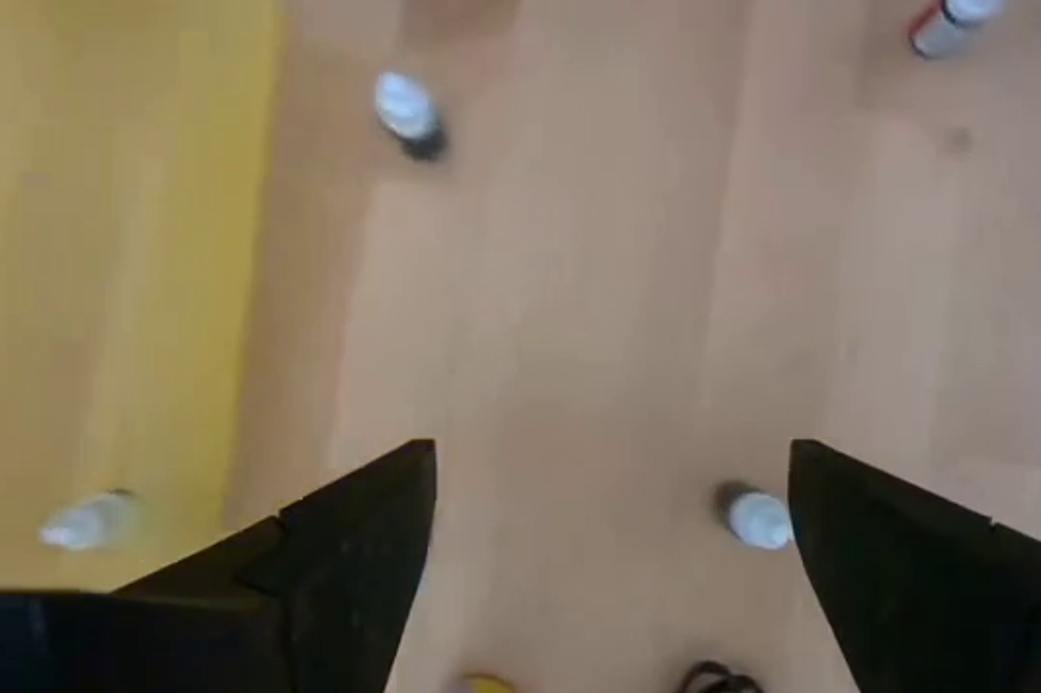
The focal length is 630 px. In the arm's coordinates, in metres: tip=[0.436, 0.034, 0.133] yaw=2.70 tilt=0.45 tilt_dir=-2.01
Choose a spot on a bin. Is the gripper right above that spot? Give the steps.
Bin: pixel (104, 254)
Where the gripper would land: (586, 442)
Gap right in the picture ≈ -0.195 m
Gap up in the picture ≈ 0.075 m
Picture right, in the arm's axes = (cos(yaw), sin(yaw)) = (cos(2.70), sin(2.70)) = (-0.904, 0.427)
Picture up, in the arm's axes = (-sin(yaw), cos(yaw)) = (-0.427, -0.904)
Move = gap right × picture right + gap up × picture up = -0.195 × (-0.904, 0.427) + 0.075 × (-0.427, -0.904) = (0.144, -0.151) m
New position = tip + move = (0.436, 0.034) + (0.144, -0.151) = (0.580, -0.117) m
Length of the move = √(0.144² + (-0.151)²) = 0.209 m
Lined up (within 0.02 m)? 0.209 ≥ 0.02, so no
